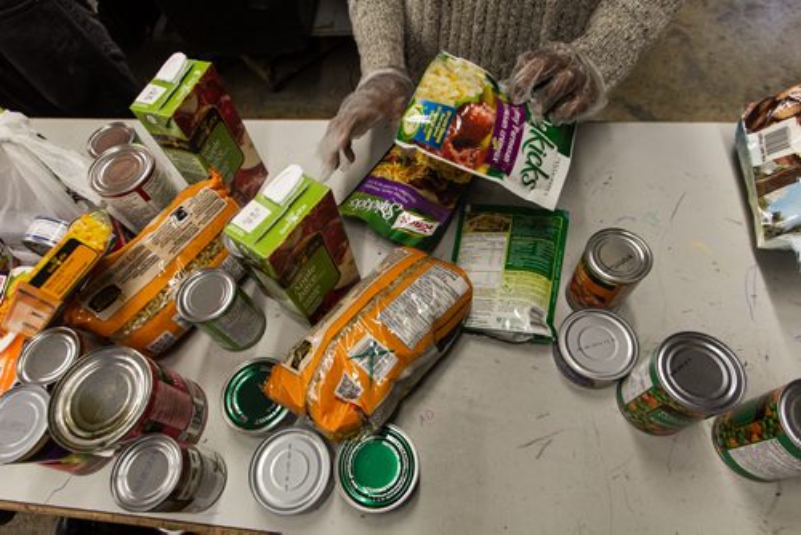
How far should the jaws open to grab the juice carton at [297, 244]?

About 0.094 metres.

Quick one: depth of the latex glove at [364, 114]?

I'd estimate 0.681 metres.

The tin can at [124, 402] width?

The tin can at [124, 402]: about 0.085 metres.

